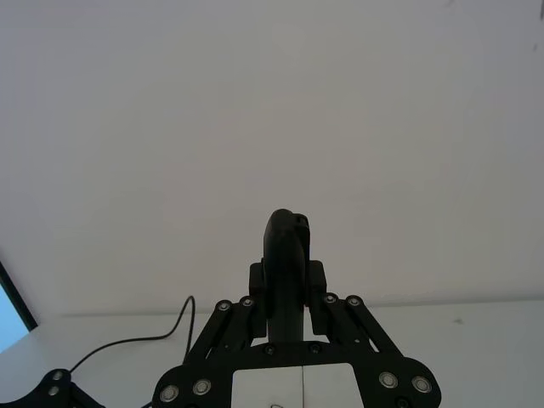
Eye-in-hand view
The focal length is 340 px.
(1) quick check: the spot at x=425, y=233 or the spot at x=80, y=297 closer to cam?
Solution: the spot at x=425, y=233
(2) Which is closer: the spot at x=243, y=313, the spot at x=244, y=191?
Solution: the spot at x=243, y=313
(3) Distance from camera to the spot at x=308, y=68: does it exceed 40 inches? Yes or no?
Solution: no
